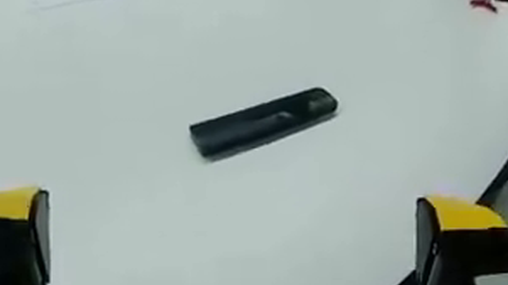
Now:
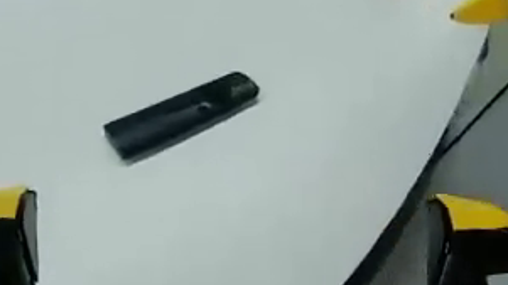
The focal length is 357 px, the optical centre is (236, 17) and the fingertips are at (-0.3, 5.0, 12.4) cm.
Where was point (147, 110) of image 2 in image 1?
[230, 116]
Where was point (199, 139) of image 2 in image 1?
[278, 145]
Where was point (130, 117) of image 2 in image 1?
[214, 121]
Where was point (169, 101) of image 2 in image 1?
[252, 109]
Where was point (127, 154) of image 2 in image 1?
[208, 153]
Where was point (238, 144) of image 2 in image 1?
[314, 152]
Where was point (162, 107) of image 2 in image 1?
[245, 114]
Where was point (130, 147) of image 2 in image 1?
[212, 148]
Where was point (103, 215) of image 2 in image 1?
[178, 207]
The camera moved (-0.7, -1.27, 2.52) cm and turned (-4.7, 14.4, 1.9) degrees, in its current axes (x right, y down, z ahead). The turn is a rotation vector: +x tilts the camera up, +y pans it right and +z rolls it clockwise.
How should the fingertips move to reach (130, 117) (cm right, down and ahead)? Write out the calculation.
Same point in image 1: (214, 121)
Lens distortion: too large to triangulate
Estimated depth: about 28.6 cm
Right of the camera: about -9.0 cm
Down from the camera: about 8.5 cm
From the fingertips = (right, down, depth) - fingertips = (-9.0, 8.5, 28.6) - (-0.3, 5.0, 12.4) = (-8.7, 3.5, 16.2) cm
Between the fingers? no
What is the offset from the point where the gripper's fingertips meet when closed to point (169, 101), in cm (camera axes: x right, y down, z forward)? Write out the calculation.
Same point in image 1: (252, 109)
Lens distortion: small
With the camera's turn undone = (252, 109) rotated by (4.7, -14.4, -1.9) degrees = (164, 81)
Disparity in y = 81 - 101 = -20 px
Pixels from centre = 81 - 17 = 64 px
Depth = (focal length * move down - pixels from centre * move ahead) / disparity = (357 * (-1.27) - 64 * 2.52) / (-20) = (-453.39 - 161.28) / (-20) = -614.67 / (-20) = 30.7 cm
Right of the camera: about -5.9 cm
Down from the camera: about 7.5 cm
From the fingertips = (right, down, depth) - fingertips = (-5.9, 7.5, 30.7) - (-0.3, 5.0, 12.4) = (-5.6, 2.5, 18.3) cm
Between the fingers? no
